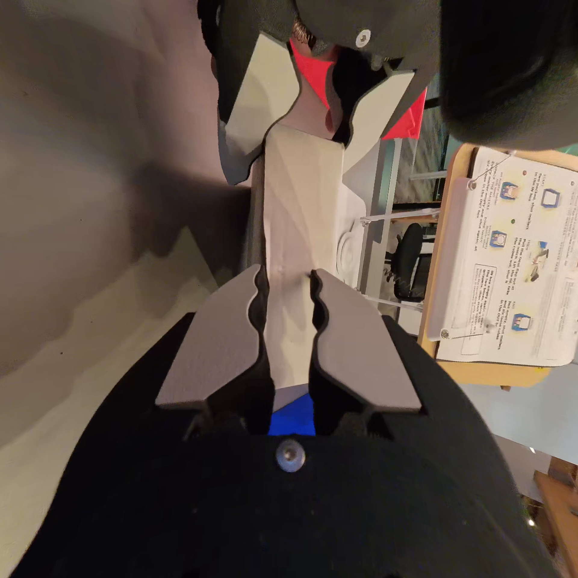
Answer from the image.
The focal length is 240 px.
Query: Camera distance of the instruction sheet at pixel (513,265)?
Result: 34.1 cm
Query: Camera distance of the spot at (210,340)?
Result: 8.0 cm
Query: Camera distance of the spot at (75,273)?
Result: 14.1 cm
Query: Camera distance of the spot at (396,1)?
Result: 8.9 cm
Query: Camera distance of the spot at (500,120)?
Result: 4.4 cm
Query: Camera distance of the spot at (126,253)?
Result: 16.1 cm
